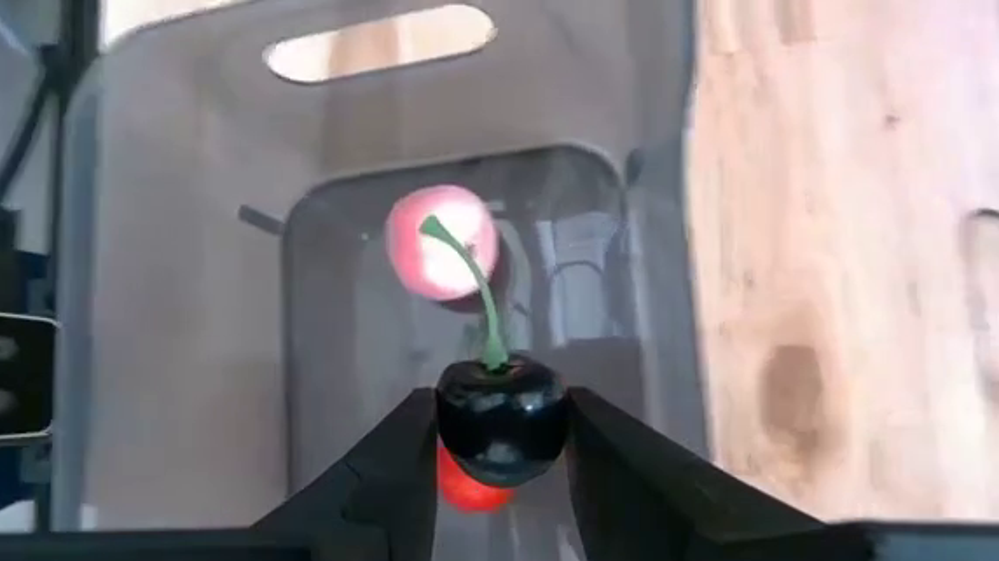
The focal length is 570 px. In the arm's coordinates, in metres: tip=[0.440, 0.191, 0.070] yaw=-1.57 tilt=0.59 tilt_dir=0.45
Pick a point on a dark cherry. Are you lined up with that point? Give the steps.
Dark cherry: pixel (498, 415)
Where the gripper would land: (509, 411)
Gap right in the image: about 0.001 m
Gap up in the image: about -0.001 m
Image right, in the arm's axes = (cos(yaw), sin(yaw)) = (cos(-1.57), sin(-1.57)) = (0.001, -1.000)
Image up, in the arm's axes = (-sin(yaw), cos(yaw)) = (1.000, 0.001)
Move = gap right * image right + gap up * image up = 0.001 * (0.001, -1.000) + (-0.001) * (1.000, 0.001) = (-0.001, -0.001) m
Goal = tip + move = (0.440, 0.191) + (-0.001, -0.001) = (0.439, 0.190) m
Distance to move = sqrt((-0.001)^2 + (-0.001)^2) = 0.001 m
Lined up (within 0.02 m)? 0.001 < 0.02, so yes
